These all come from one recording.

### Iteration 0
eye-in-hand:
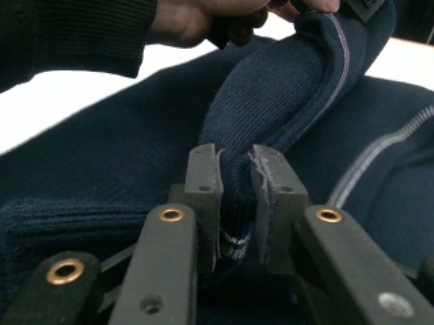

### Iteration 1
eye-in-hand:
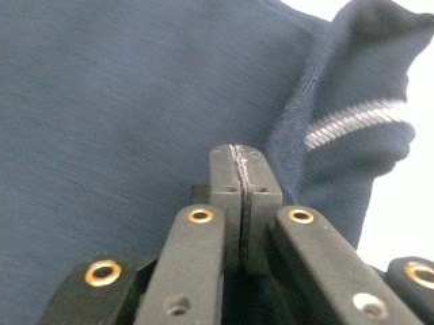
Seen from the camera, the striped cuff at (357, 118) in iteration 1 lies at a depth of 138 millimeters.
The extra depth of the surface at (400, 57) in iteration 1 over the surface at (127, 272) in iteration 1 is 107 millimeters.
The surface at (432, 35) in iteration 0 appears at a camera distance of 1420 millimeters.
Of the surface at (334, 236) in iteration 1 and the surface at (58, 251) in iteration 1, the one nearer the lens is the surface at (334, 236) in iteration 1.
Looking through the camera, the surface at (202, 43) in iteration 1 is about 172 millimeters away.
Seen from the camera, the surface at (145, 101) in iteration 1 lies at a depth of 149 millimeters.
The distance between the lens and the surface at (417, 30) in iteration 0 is 1441 millimeters.
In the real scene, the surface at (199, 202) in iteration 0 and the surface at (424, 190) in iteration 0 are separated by 187 millimeters, point to point.
